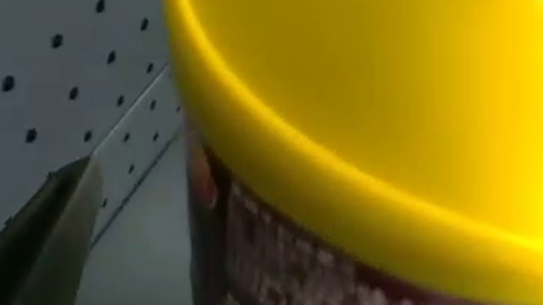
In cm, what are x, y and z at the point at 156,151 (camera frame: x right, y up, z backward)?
(-6.5, 0.0, -30.5)

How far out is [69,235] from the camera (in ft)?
0.336

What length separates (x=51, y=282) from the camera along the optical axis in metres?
0.095

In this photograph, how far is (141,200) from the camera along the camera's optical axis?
287 millimetres

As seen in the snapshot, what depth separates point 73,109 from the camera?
0.731 feet

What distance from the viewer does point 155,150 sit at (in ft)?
1.000

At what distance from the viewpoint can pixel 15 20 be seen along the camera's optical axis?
180 mm

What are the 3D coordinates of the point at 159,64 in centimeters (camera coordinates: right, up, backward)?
(-5.7, 4.5, -28.4)

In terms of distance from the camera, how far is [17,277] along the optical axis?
86mm

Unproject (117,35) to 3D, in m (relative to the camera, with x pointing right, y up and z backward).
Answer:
(-0.067, 0.050, -0.239)

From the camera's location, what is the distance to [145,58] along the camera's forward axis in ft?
0.878

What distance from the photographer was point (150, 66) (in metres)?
0.276
